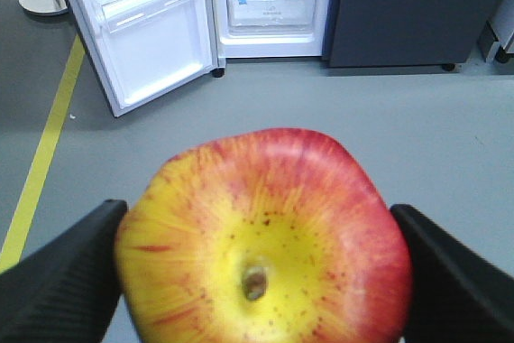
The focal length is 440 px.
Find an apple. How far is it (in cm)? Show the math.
Pixel: (260, 245)
Opposite edges: (115, 241), (404, 241)
Size in pixels = 404 - 115 = 289 px
True size ≈ 6.5 cm
Depth = focal length * true size / size in pixels = 440 * 6.5 / 289 = 9.9 cm
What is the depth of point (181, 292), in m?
0.091
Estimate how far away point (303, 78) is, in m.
1.551
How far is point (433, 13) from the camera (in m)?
1.369
